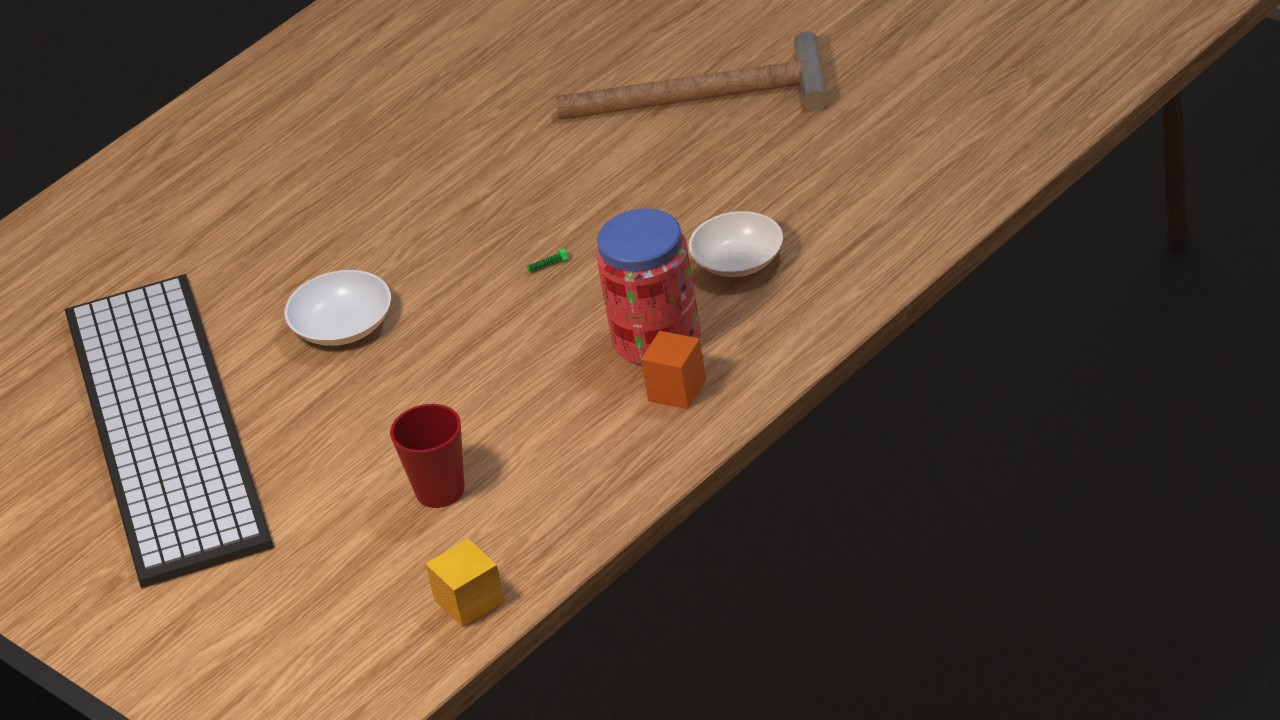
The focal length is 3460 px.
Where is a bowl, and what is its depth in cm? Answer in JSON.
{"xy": [338, 307], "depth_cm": 352.8}
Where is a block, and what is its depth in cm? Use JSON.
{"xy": [465, 582], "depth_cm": 313.5}
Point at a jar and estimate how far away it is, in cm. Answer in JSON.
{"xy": [645, 280], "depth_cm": 332.2}
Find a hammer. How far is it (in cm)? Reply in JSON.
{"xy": [711, 85], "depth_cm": 370.1}
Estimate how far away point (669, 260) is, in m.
3.327
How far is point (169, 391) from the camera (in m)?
3.443
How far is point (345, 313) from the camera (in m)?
3.519
